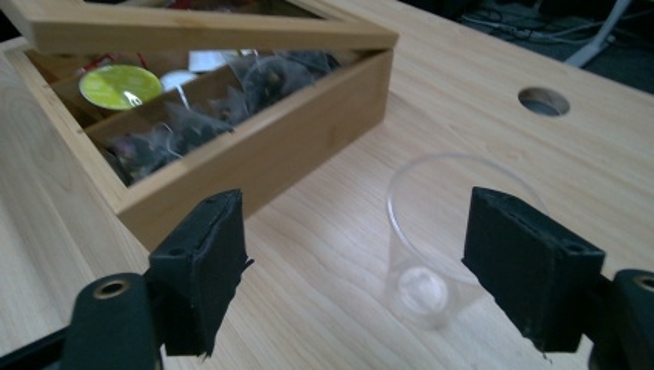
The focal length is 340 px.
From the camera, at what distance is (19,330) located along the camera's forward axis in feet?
0.686

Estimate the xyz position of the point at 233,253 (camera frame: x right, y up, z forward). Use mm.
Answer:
(-24, -18, 85)

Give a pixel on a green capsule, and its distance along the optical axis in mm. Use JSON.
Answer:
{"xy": [119, 87], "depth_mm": 249}

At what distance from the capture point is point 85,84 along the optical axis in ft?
0.801

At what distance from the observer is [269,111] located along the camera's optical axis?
0.221 m

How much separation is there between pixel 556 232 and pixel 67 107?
310 millimetres

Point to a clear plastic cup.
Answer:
(432, 255)

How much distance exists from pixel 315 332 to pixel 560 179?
0.771ft

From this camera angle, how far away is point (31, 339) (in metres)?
0.205

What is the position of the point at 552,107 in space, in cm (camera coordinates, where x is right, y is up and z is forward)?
(23.8, 8.2, 34.9)

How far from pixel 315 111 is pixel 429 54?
0.757ft

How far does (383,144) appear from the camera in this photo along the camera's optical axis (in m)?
0.307

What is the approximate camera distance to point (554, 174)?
281 millimetres

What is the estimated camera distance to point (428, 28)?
44.0 cm

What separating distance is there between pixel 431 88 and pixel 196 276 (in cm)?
34.8

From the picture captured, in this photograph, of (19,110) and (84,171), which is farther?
(19,110)

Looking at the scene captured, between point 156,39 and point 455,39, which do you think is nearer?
point 156,39

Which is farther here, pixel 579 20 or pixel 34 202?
pixel 579 20

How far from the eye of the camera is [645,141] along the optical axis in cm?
30.4
